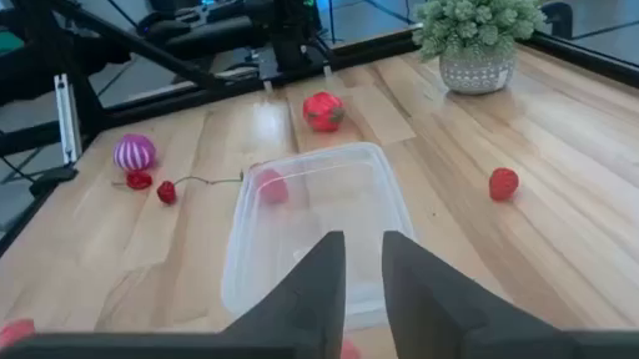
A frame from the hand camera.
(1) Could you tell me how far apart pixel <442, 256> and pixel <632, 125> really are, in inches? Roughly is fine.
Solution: ~10 in.
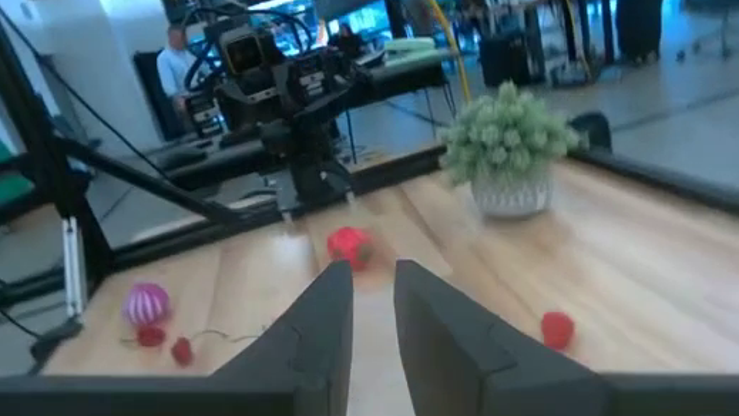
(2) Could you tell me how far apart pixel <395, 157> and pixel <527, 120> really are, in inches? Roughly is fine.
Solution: ~14 in.
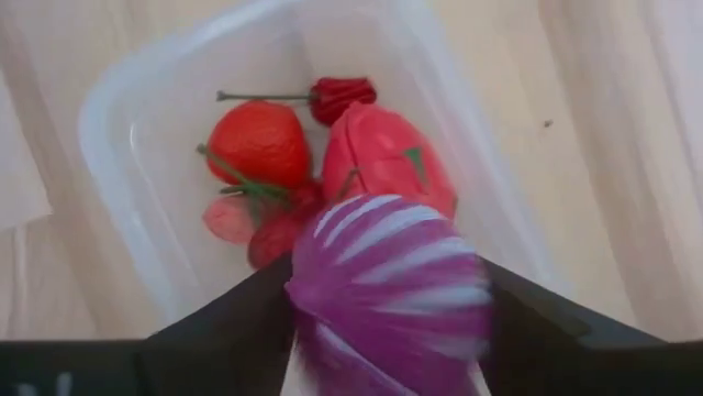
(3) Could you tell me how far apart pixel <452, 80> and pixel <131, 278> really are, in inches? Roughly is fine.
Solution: ~7 in.
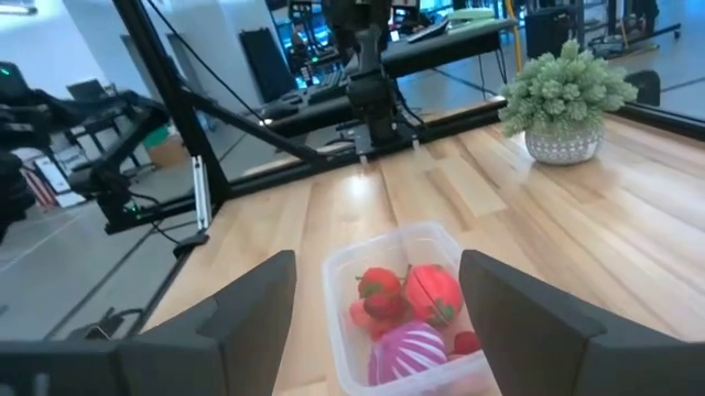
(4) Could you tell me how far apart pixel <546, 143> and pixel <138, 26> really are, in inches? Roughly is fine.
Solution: ~26 in.
